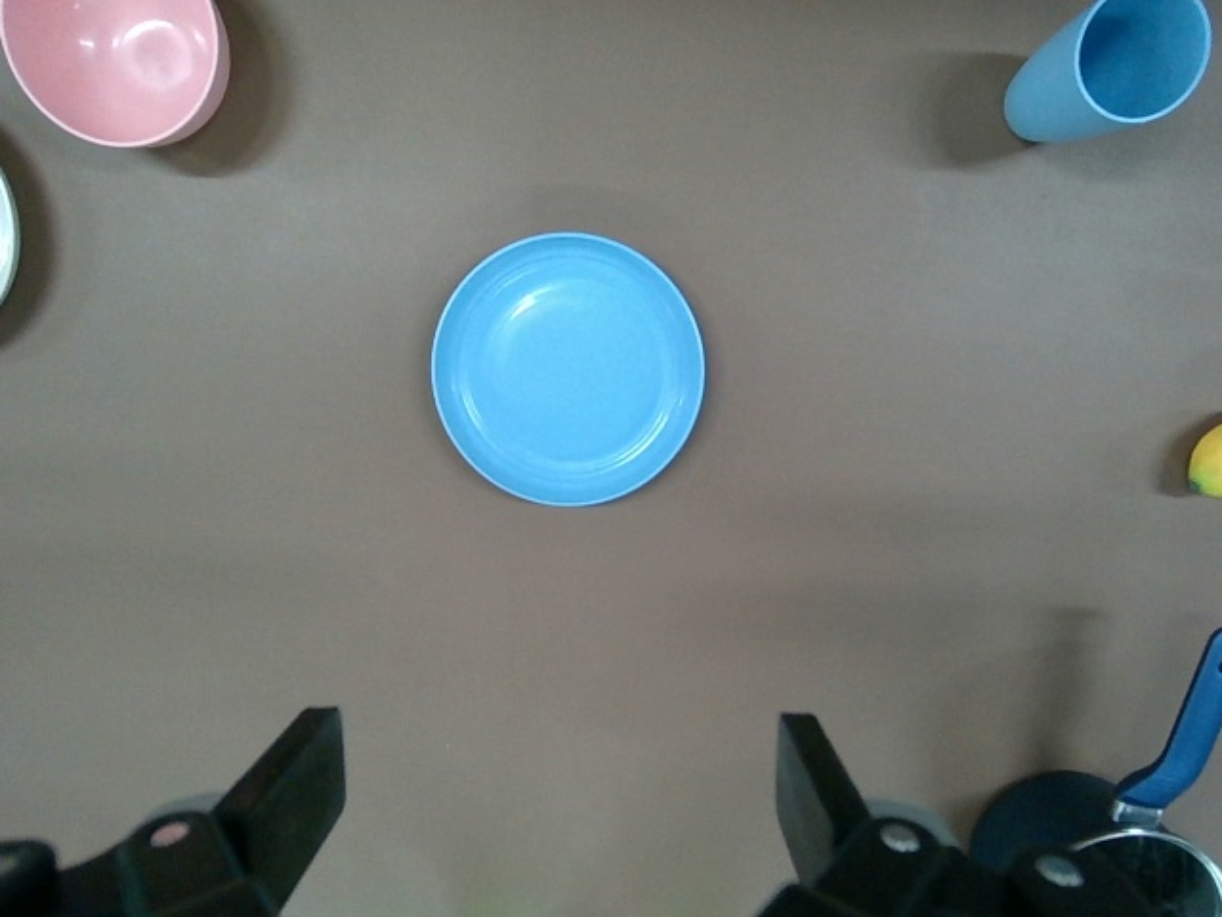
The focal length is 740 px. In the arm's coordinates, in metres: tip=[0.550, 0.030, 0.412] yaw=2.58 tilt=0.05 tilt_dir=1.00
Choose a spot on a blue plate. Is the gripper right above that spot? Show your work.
Blue plate: at (566, 344)
Where the gripper would land: (596, 453)
Gap right in the image ≈ -0.021 m
Gap up in the image ≈ 0.082 m
Image right, in the arm's axes = (cos(yaw), sin(yaw)) = (cos(2.58), sin(2.58)) = (-0.846, 0.533)
Image up, in the arm's axes = (-sin(yaw), cos(yaw)) = (-0.533, -0.846)
Move = gap right * image right + gap up * image up = -0.021 * (-0.846, 0.533) + 0.082 * (-0.533, -0.846) = (-0.026, -0.081) m
Target = tip + move = (0.550, 0.030) + (-0.026, -0.081) = (0.524, -0.051) m
Distance to move = sqrt((-0.026)^2 + (-0.081)^2) = 0.085 m
Lined up (within 0.02 m)? 0.085 >= 0.02, so no
